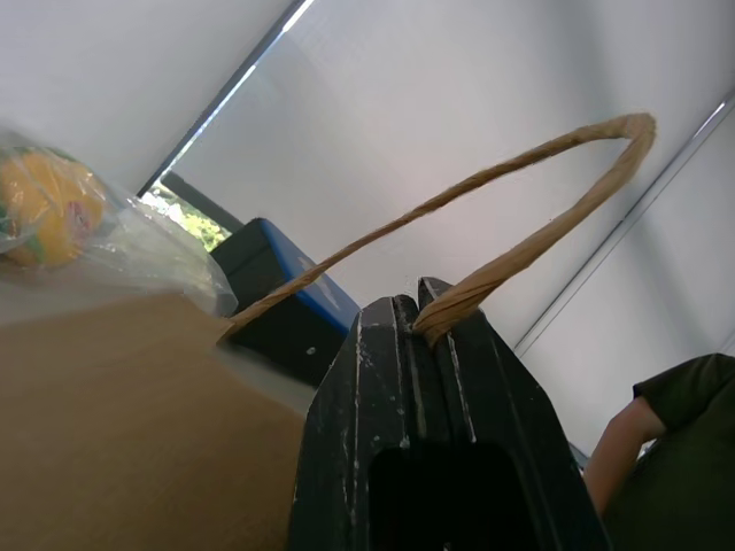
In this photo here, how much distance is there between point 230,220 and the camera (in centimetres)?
87.1

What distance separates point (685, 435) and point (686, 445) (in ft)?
0.06

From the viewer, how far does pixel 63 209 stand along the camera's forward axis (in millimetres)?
396

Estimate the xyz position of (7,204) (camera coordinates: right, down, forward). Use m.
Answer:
(-0.274, -0.054, 0.340)

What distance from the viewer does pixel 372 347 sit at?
68mm

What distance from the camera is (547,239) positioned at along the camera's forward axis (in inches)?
2.75

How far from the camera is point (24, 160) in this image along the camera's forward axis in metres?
0.39

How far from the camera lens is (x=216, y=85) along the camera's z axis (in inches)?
29.46

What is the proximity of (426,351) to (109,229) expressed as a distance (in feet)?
1.50

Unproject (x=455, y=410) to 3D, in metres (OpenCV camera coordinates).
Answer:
(0.011, 0.018, 0.060)

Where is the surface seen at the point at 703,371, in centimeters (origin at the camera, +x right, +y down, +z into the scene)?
(65.7, 18.7, 88.2)

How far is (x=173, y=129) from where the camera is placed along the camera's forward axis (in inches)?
29.36

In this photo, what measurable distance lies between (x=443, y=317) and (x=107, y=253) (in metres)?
0.45

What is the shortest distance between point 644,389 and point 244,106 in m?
0.95

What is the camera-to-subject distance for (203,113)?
2.528ft

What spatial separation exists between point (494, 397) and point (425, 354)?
0.040 ft

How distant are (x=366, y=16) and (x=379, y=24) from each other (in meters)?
0.03

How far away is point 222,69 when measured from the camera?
2.414 feet
